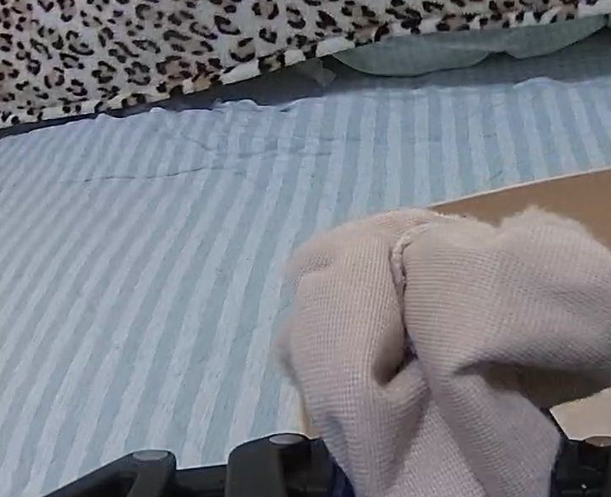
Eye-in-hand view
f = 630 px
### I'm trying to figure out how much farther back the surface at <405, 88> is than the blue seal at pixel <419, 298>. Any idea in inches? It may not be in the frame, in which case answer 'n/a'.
n/a

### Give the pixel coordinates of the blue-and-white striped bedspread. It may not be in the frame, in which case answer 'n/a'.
<25, 302>

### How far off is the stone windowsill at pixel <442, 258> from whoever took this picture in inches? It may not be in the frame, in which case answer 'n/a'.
n/a

